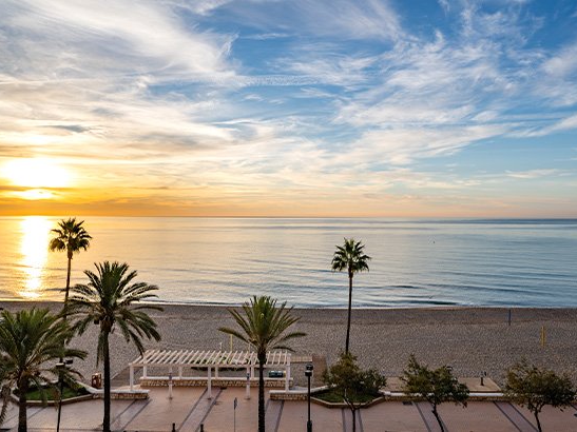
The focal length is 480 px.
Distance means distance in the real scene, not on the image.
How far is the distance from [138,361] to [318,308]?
37018mm

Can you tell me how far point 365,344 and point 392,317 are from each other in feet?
47.5

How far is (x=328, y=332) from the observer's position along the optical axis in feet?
151

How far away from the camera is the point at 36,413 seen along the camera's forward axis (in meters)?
25.7

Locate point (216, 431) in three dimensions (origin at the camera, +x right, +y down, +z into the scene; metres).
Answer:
(-3.42, 10.37, 23.34)

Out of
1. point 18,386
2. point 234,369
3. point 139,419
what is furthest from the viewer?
point 234,369

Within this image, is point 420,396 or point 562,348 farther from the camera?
point 562,348

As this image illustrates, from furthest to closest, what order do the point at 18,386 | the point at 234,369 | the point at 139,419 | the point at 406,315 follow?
the point at 406,315 > the point at 234,369 > the point at 139,419 > the point at 18,386

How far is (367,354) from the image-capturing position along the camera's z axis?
38.0 meters

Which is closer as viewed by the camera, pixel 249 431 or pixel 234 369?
pixel 249 431

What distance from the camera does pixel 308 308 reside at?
64060 mm

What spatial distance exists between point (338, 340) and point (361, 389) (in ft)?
62.1

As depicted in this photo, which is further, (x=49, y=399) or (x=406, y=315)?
(x=406, y=315)

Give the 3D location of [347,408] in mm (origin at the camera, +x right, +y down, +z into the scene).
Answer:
(3233, 10504, 26149)

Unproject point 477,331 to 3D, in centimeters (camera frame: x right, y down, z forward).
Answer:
(1810, 1110, 4540)

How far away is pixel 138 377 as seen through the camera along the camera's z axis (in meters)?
32.2

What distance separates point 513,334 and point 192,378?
30418mm

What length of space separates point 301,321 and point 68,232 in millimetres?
24586

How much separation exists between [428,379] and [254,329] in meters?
8.35

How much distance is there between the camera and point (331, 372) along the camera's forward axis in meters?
24.5

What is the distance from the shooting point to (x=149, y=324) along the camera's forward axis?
79.4 ft

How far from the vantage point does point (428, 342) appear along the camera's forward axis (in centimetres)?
4155

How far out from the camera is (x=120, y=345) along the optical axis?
40.7 metres
